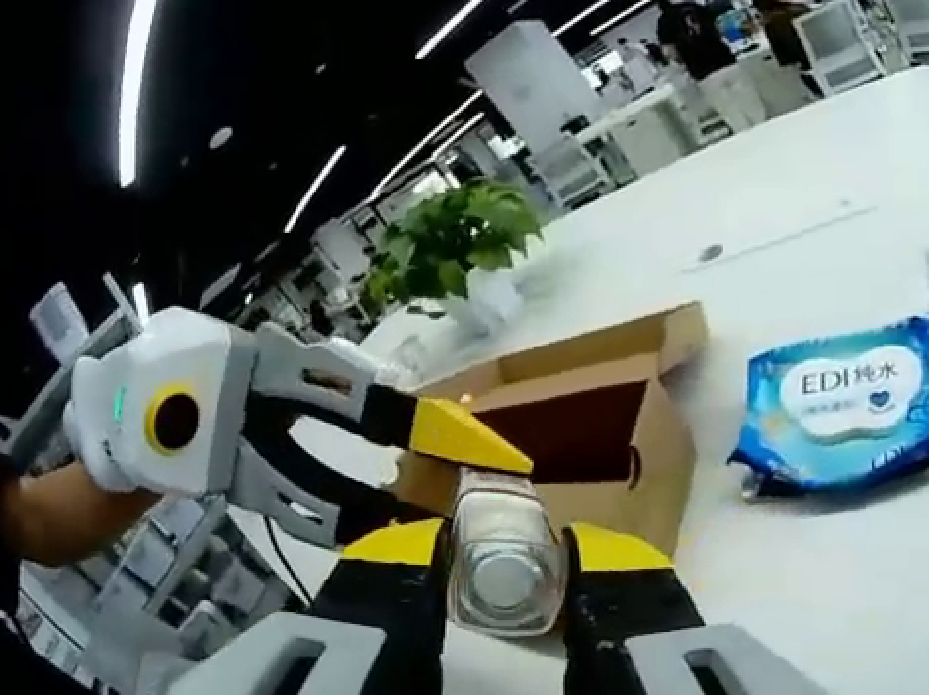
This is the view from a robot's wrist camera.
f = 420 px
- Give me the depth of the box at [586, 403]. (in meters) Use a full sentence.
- The z-distance from the camera to the box at [586, 403] is 0.324 meters.
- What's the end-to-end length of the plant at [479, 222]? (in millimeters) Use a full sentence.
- At its longest, the plant at [479, 222] measures roughly 370 millimeters.
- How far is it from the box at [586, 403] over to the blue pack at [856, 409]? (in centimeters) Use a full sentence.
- The estimated distance from the blue pack at [856, 409] to the box at [586, 403] is 20.6 centimeters.
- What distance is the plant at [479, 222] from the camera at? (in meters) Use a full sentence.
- The plant at [479, 222] lies at roughly 0.757 meters from the camera.
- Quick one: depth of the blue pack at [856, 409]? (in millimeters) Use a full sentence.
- From where the picture was taken, the blue pack at [856, 409] is about 192 millimeters away.
